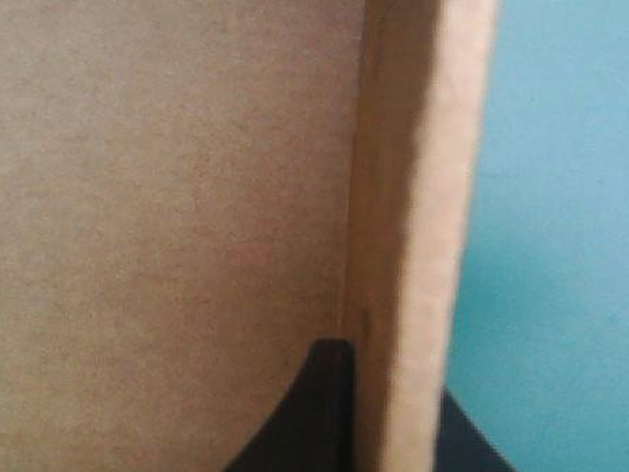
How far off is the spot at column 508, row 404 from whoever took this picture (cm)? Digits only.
15.9
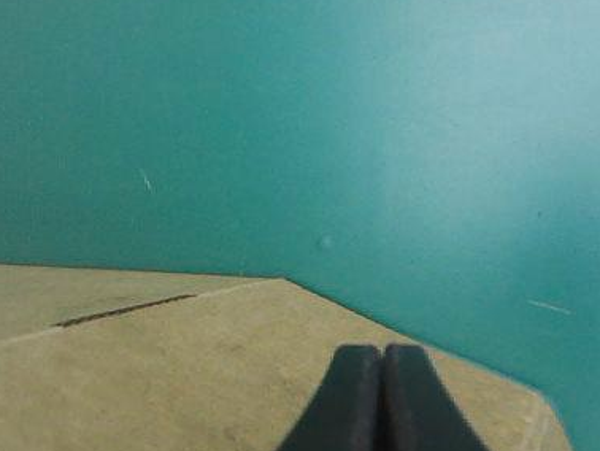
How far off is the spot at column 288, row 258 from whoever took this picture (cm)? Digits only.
29.4
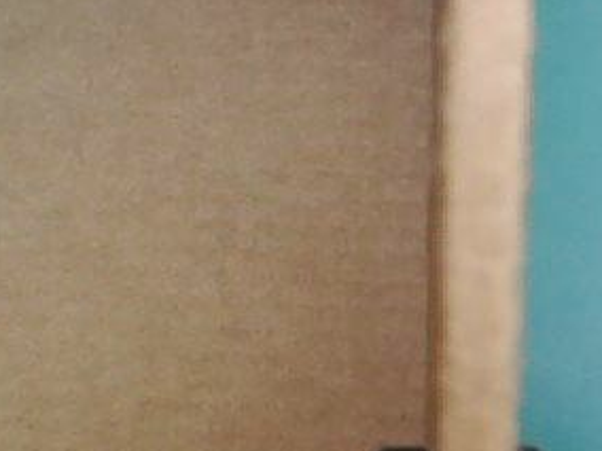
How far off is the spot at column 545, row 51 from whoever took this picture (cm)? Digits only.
48.0
